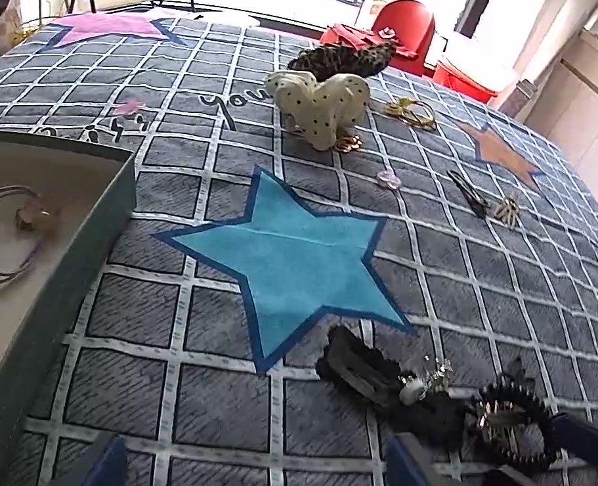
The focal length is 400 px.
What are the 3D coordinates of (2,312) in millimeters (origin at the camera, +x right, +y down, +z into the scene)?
(-128, 24, 140)

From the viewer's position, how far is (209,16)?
1589mm

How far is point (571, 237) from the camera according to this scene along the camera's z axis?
1.159ft

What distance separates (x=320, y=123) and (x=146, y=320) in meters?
0.182

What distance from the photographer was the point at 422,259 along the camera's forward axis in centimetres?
24.3

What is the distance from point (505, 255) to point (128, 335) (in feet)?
0.846

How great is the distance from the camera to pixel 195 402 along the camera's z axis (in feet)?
0.473

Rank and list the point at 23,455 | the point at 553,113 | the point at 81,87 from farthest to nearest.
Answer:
the point at 553,113 > the point at 81,87 > the point at 23,455

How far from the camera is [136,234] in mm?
193

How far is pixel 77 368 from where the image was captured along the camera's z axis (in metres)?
0.137

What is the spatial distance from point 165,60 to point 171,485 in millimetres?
370

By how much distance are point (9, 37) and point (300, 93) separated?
6.649 feet

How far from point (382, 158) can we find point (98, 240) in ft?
0.737

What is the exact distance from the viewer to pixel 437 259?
0.248 metres

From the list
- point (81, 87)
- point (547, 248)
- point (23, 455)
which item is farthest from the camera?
point (547, 248)

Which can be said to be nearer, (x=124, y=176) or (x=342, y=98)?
(x=124, y=176)

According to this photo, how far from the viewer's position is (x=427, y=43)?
155.6cm

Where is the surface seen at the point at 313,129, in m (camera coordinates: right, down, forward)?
(0.011, -0.081, 0.281)

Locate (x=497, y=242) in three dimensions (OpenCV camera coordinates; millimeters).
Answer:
(153, -7, 288)

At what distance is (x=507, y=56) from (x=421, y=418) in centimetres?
223.9

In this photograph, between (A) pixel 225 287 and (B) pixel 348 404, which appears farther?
(A) pixel 225 287

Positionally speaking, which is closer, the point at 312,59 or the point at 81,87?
the point at 81,87

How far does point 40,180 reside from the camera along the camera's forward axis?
184 millimetres
